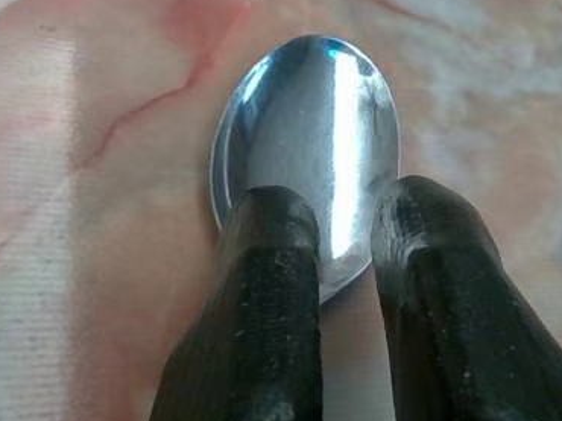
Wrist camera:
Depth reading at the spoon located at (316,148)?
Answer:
13.0 centimetres
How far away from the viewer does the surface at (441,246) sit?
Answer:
7.5 centimetres
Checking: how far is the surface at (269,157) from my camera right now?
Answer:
13.1 centimetres
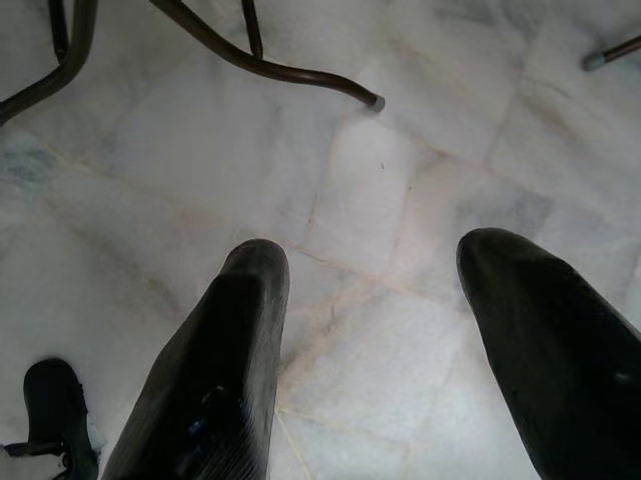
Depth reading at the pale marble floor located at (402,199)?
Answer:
69.7 centimetres
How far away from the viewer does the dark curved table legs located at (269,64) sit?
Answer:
55.5 centimetres
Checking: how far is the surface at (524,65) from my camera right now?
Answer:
79.2 centimetres
